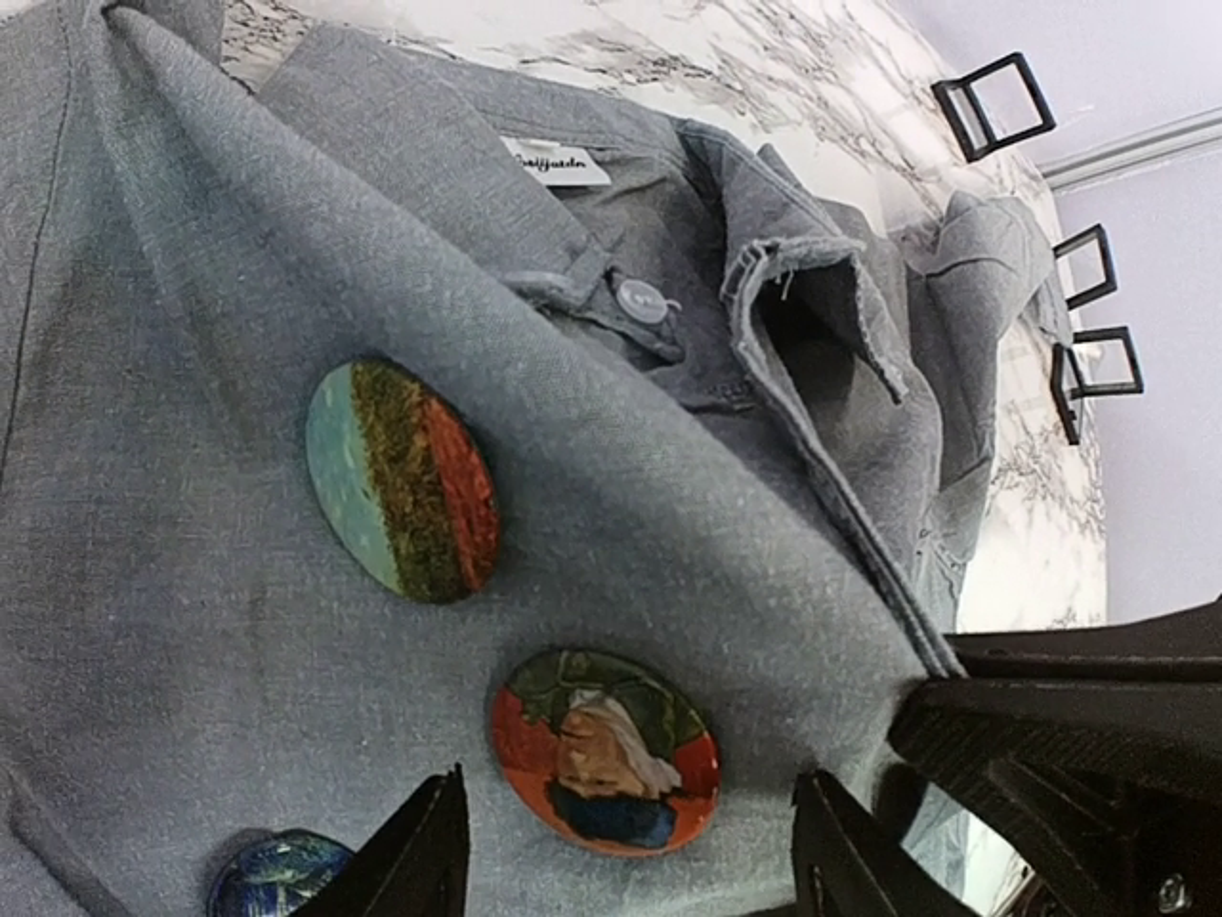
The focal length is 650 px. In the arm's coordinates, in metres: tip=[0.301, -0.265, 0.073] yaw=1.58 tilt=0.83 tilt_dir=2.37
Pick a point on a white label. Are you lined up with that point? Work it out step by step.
White label: pixel (562, 167)
Where the gripper would land, going straight down: (536, 760)
Gap right in the image ≈ 0.022 m
Gap up in the image ≈ 0.149 m
Image right, in the arm's axes = (cos(yaw), sin(yaw)) = (cos(1.58), sin(1.58)) = (-0.009, 1.000)
Image up, in the arm's axes = (-sin(yaw), cos(yaw)) = (-1.000, -0.009)
Move = gap right × image right + gap up × image up = 0.022 × (-0.009, 1.000) + 0.149 × (-1.000, -0.009) = (-0.149, 0.021) m
New position = tip + move = (0.301, -0.265) + (-0.149, 0.021) = (0.152, -0.244) m
Length of the move = √((-0.149)² + 0.021²) = 0.150 m
Lined up (within 0.02 m)? 0.150 ≥ 0.02, so no
